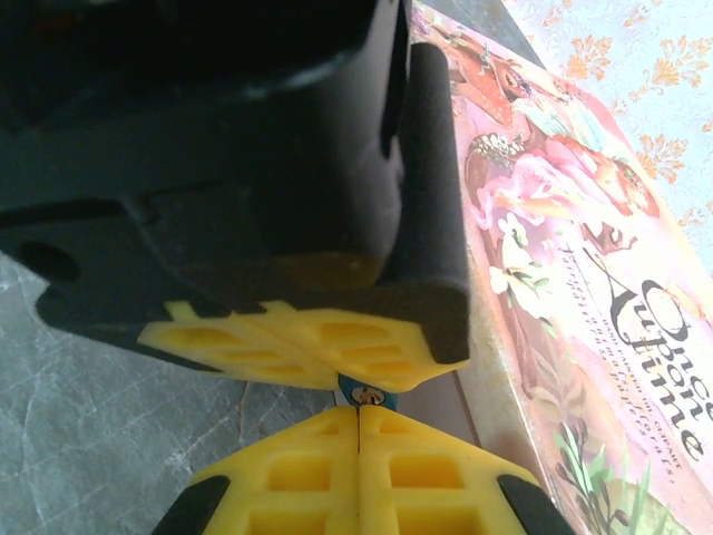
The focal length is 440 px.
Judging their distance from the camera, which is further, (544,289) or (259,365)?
(544,289)

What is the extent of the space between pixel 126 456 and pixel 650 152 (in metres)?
0.538

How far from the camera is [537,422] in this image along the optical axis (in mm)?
103

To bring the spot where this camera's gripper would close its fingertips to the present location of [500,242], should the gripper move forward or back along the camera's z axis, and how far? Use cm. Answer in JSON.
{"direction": "forward", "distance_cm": 3.7}

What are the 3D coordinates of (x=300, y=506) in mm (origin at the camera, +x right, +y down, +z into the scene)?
(-8, 33, 59)

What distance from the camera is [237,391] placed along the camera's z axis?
0.153 m

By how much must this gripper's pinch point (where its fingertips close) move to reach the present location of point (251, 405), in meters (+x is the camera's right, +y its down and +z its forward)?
(-0.039, 0.015, 0.061)

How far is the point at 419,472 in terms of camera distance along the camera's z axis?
0.073 m

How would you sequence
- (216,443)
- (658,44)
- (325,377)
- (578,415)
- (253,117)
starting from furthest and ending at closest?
(658,44) → (216,443) → (578,415) → (325,377) → (253,117)

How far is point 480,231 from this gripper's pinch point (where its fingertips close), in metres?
0.066

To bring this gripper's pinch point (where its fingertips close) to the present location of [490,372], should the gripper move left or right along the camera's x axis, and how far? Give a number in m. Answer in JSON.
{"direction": "right", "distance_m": 0.031}

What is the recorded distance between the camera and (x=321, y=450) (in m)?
0.072

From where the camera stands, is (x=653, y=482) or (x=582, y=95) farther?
(x=582, y=95)

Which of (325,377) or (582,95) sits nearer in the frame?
(325,377)

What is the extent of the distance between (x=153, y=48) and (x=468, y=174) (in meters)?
0.118

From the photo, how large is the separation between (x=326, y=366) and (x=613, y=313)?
4.59 inches

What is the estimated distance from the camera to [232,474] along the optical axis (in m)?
0.065

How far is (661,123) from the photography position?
17.86 inches

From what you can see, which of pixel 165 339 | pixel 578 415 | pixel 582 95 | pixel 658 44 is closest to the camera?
pixel 165 339

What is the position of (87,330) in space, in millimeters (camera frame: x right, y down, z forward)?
(-35, 9, 55)

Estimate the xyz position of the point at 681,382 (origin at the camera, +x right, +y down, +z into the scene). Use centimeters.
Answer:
(11.2, 4.1, 15.0)

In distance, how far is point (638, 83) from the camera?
46.4 centimetres

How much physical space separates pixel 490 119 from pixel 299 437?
0.136 meters

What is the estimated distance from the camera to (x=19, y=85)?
2.9cm

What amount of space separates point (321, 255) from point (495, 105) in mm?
160

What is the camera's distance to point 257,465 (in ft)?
0.222
